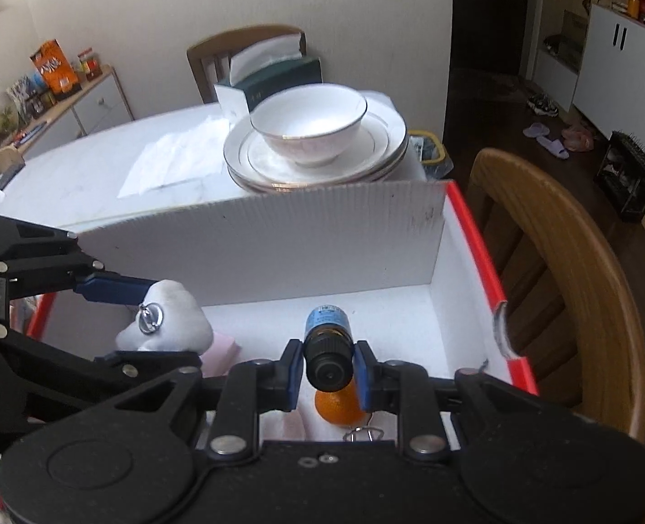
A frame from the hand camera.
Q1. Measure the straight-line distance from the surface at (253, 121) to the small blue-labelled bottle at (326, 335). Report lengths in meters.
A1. 0.263 m.

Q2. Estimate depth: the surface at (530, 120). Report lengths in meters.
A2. 1.846 m.

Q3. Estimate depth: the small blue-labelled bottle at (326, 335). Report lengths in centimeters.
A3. 13.4 cm.

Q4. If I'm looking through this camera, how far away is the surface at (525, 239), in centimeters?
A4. 36.6 cm.

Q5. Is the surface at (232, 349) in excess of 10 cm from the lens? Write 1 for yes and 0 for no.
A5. 1

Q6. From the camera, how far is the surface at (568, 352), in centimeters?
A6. 28.4 cm.

